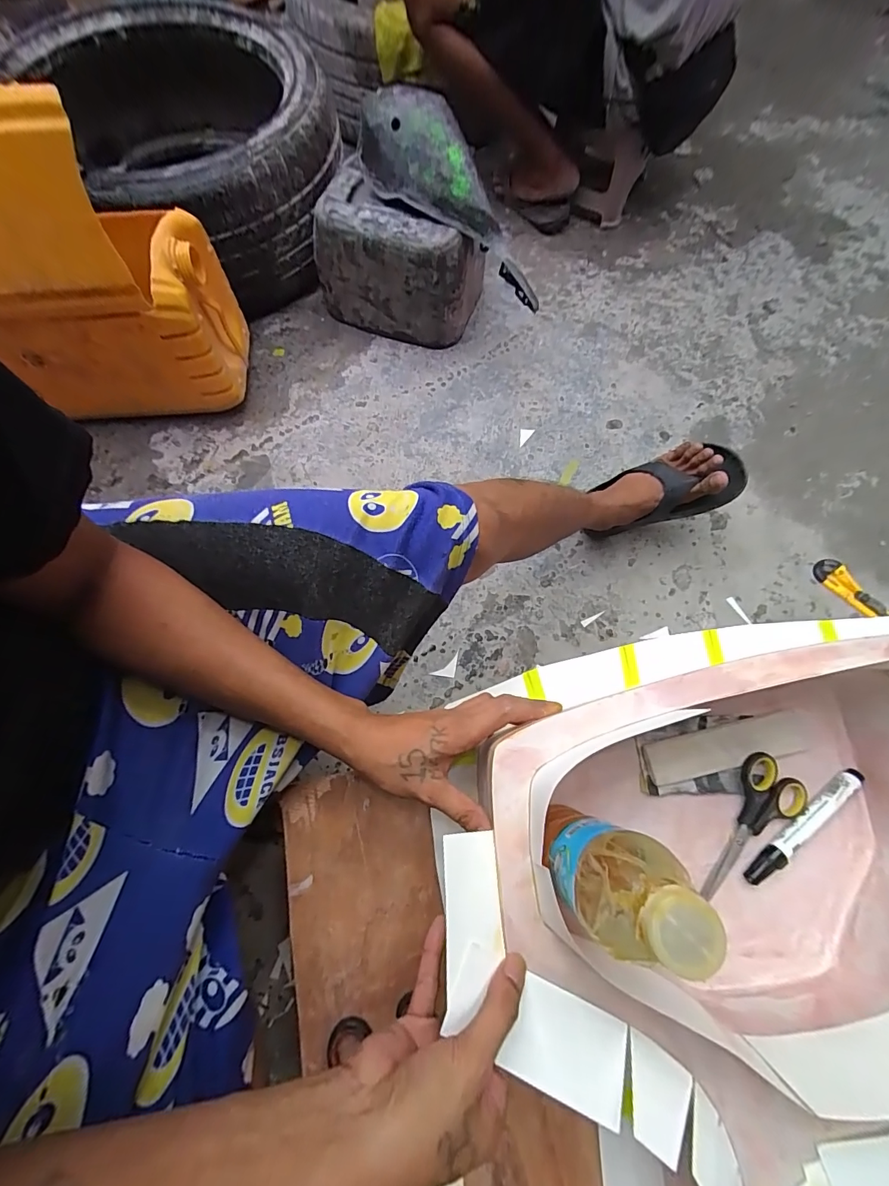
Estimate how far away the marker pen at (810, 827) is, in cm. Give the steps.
Edge pixels: (859, 771), (747, 884)
Actual size across the view ≈ 13.9 cm
Apparent size = sqrt((859 - 747)^2 + (884 - 771)^2) = 159 px
Focal length ≈ 430 px
Distance from the camera = focal length * actual size / apparent size = 430 * 13.9 / 159 = 37.6 cm
